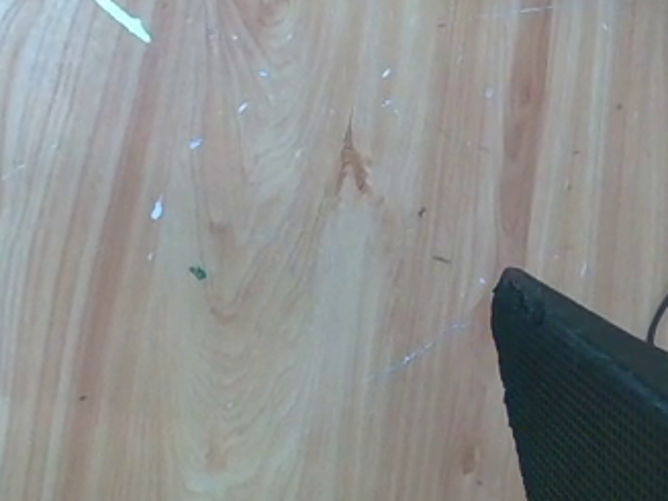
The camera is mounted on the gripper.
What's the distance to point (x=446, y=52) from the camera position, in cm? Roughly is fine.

Around 32 cm.

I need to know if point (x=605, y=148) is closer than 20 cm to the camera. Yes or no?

No.

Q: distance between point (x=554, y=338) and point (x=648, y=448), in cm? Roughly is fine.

Around 3 cm.

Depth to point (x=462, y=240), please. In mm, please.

Around 325 mm.

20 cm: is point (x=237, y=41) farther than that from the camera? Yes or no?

Yes.

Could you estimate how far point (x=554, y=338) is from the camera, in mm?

Around 122 mm.

